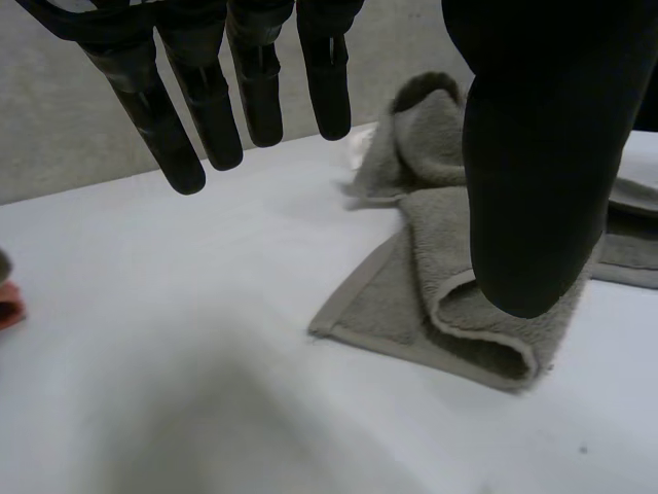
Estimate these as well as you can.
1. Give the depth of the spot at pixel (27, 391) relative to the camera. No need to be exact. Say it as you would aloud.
twenty-three centimetres
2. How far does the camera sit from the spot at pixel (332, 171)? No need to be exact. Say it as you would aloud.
fifty-seven centimetres
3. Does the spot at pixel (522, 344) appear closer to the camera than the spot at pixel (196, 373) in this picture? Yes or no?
yes
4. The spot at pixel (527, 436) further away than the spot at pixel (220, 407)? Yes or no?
no
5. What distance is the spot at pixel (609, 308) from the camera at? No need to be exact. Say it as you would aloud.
twenty-five centimetres
